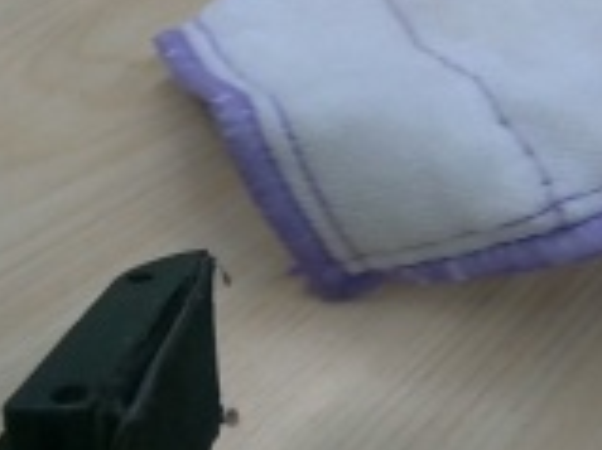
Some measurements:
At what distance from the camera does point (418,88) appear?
14.9 cm.

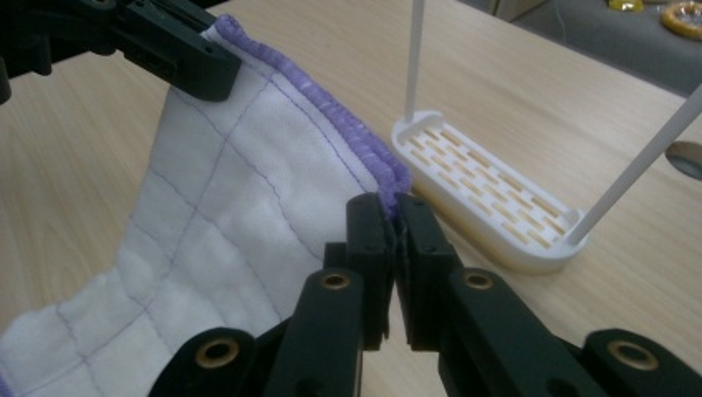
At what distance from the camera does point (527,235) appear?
25.3 cm.

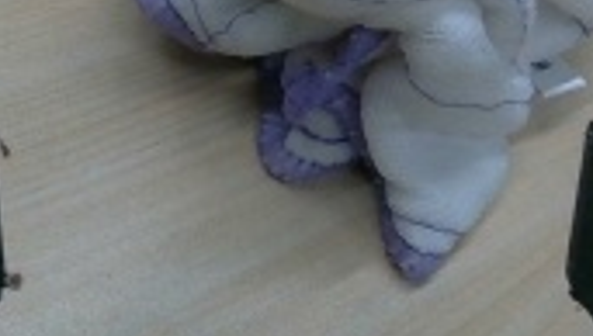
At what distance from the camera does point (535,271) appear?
16.0 cm.

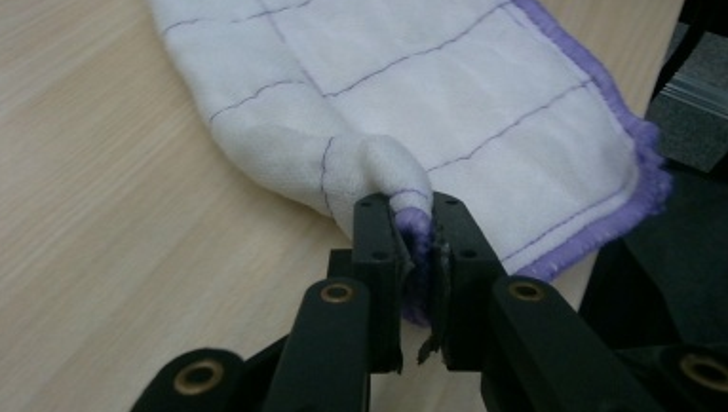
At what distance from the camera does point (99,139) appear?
13.8 cm.

